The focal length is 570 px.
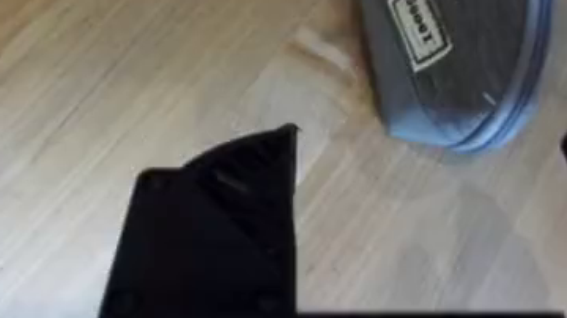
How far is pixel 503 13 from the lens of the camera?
0.213 m

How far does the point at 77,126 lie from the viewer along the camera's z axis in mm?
246

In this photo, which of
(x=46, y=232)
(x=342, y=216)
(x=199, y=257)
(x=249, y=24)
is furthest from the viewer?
(x=249, y=24)

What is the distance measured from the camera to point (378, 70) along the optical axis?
27.1 cm

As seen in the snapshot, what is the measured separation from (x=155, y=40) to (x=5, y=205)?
0.095m

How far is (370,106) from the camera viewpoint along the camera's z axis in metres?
0.276

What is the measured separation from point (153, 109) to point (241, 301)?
15.7cm

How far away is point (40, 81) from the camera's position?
249mm

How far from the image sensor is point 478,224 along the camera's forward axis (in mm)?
268

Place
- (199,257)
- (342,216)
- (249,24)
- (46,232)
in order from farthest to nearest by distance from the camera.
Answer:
(249,24) → (342,216) → (46,232) → (199,257)

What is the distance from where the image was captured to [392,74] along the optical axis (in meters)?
0.263

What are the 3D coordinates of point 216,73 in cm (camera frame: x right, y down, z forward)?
(-3.1, -4.0, 26.6)

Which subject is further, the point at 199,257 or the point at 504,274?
the point at 504,274

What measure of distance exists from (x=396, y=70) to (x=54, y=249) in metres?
0.163

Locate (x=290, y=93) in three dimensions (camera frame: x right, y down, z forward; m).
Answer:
(0.003, -0.031, 0.270)

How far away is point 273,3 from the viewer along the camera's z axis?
0.927 feet

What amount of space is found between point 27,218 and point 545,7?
21.4 cm

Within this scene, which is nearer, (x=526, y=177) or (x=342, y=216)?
(x=342, y=216)

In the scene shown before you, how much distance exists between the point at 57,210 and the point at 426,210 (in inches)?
6.27

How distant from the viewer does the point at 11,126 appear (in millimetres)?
241

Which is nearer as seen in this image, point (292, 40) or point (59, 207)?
point (59, 207)

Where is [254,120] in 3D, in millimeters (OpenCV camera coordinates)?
(-13, -18, 262)

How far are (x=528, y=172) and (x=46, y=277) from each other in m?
0.222
